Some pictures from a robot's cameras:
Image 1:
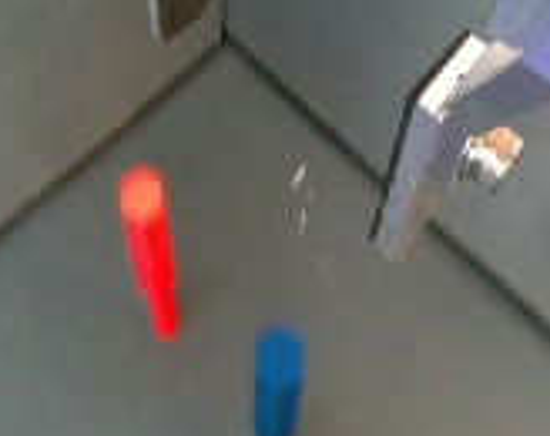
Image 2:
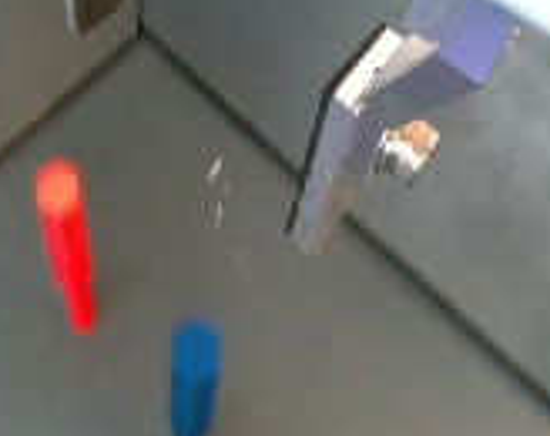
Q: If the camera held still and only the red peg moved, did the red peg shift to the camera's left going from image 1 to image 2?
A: yes
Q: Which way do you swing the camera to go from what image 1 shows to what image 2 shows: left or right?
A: right
